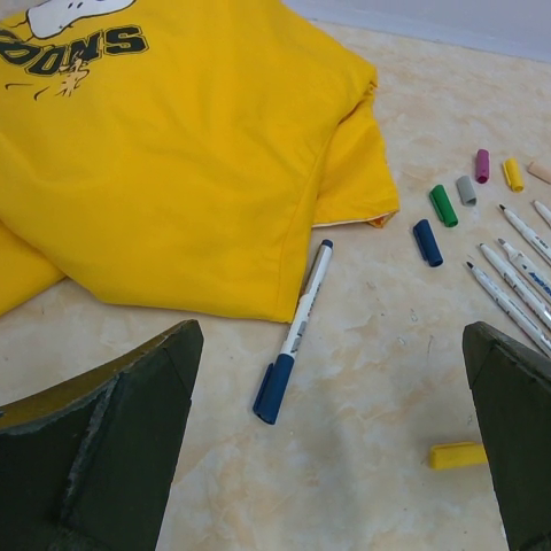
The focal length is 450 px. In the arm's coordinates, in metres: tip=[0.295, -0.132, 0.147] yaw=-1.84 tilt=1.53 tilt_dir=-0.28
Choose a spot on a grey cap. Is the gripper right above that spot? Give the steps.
Grey cap: pixel (466, 189)
Going straight down, the gripper lands at: (268, 448)
Gap right in the picture ~ 0.161 m
Gap up in the picture ~ 0.247 m
Picture right, in the arm's axes = (cos(yaw), sin(yaw)) = (cos(-1.84), sin(-1.84)) = (-0.266, -0.964)
Picture up, in the arm's axes = (-sin(yaw), cos(yaw)) = (0.964, -0.266)
Move = gap right * picture right + gap up * picture up = 0.161 * (-0.266, -0.964) + 0.247 * (0.964, -0.266) = (0.195, -0.221) m
Goal = tip + move = (0.295, -0.132) + (0.195, -0.221) = (0.490, -0.353) m
Length of the move = sqrt(0.195**2 + (-0.221)**2) = 0.295 m
Lined up (within 0.02 m)? 0.295 >= 0.02, so no
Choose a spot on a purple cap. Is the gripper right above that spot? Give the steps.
Purple cap: pixel (481, 160)
Going straight down, the gripper lands at: (268, 448)
Gap right in the picture ~ 0.187 m
Gap up in the picture ~ 0.297 m
Picture right, in the arm's axes = (cos(yaw), sin(yaw)) = (cos(-1.84), sin(-1.84)) = (-0.266, -0.964)
Picture up, in the arm's axes = (-sin(yaw), cos(yaw)) = (0.964, -0.266)
Move = gap right * picture right + gap up * picture up = 0.187 * (-0.266, -0.964) + 0.297 * (0.964, -0.266) = (0.237, -0.259) m
Goal = tip + move = (0.295, -0.132) + (0.237, -0.259) = (0.532, -0.391) m
Length of the move = sqrt(0.237**2 + (-0.259)**2) = 0.351 m
Lined up (within 0.02 m)? 0.351 >= 0.02, so no
